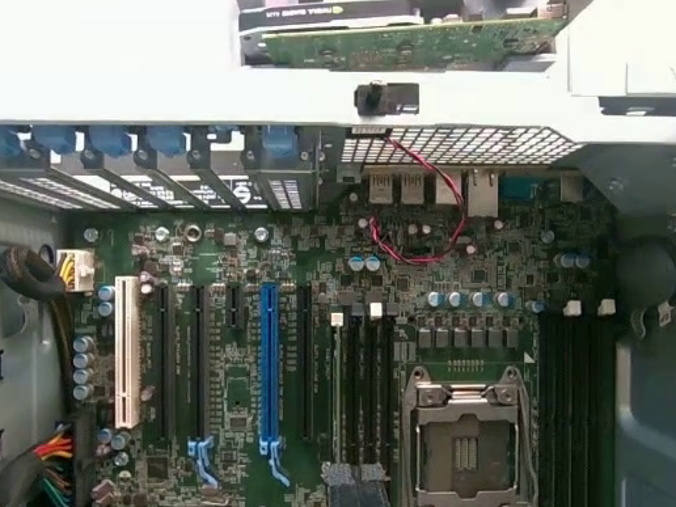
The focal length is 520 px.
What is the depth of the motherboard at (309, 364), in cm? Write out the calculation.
Real span ≈ 27.1 cm
Opposite edges: (80, 389), (538, 341)
Span in the image = sqrt((538 - 80)^2 + (389 - 341)^2) = 461 px
Depth = focal length * real span / span in the image = 520 * 27.1 / 461 = 30.6 cm
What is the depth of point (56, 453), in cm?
26.9
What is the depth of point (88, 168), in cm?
19.8
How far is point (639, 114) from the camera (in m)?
0.176
